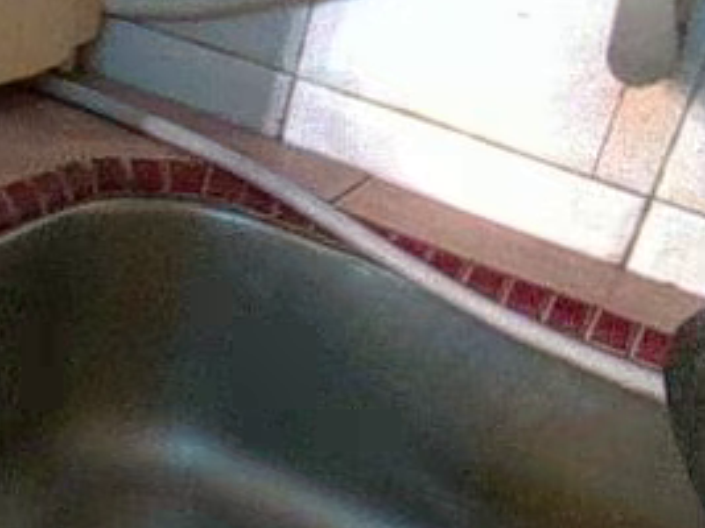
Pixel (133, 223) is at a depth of 49 centimeters.
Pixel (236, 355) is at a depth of 52 centimeters.
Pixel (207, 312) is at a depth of 51 centimeters.
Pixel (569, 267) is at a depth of 52 centimeters.
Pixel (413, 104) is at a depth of 55 centimeters.
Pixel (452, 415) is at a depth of 49 centimeters.
